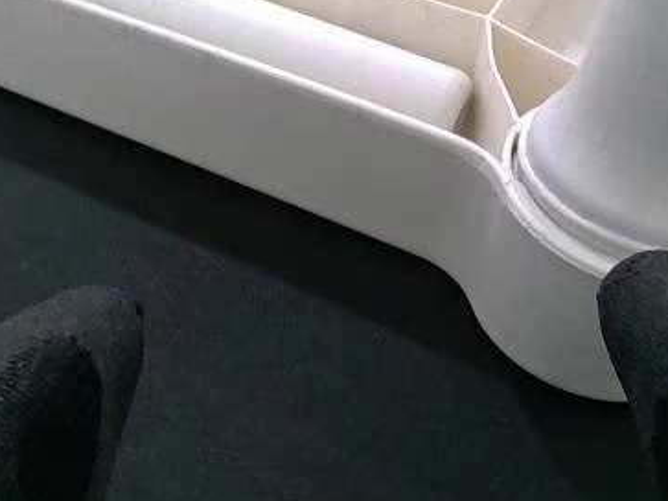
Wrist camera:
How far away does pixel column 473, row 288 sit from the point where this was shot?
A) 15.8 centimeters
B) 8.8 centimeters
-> A
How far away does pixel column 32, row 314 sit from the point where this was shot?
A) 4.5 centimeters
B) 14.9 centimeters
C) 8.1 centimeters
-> C
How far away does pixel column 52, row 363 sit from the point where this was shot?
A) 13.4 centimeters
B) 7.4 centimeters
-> B
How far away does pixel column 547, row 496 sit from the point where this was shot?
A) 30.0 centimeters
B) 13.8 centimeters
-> B
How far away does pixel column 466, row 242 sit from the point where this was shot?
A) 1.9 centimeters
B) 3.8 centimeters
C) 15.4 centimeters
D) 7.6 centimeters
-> C
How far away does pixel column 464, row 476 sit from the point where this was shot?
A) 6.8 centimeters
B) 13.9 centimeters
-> B
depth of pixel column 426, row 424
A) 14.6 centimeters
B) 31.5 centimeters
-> A
